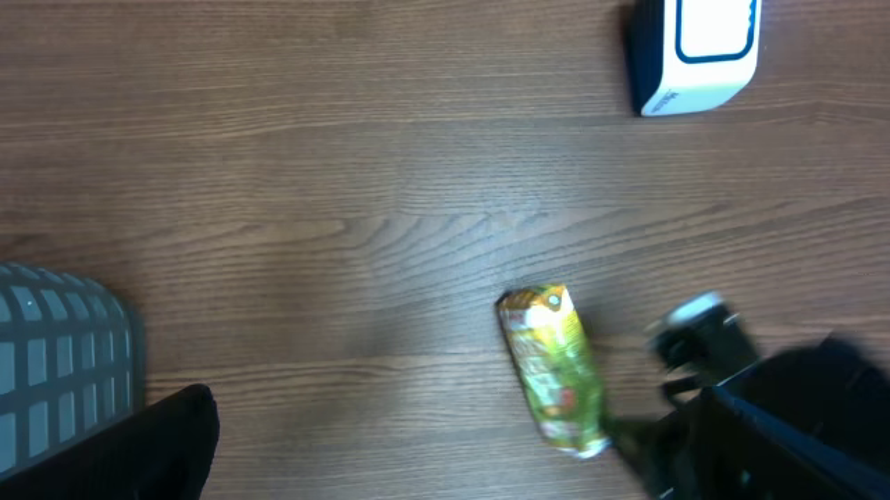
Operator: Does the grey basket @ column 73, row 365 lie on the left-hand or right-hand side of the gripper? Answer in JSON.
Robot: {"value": "left"}
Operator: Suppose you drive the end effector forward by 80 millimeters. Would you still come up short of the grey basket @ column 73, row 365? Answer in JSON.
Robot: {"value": true}
